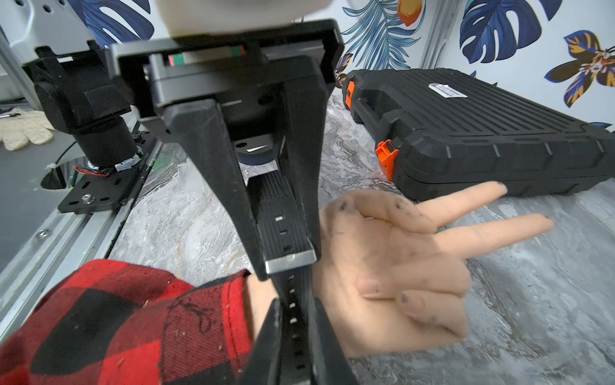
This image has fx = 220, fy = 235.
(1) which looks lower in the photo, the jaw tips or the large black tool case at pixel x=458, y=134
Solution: The jaw tips are lower in the photo.
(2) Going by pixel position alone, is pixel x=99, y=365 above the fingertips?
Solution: No.
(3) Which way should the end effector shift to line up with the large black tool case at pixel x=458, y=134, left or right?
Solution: I'd say right.
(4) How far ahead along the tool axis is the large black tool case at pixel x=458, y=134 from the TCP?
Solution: Approx. 0.210 m.
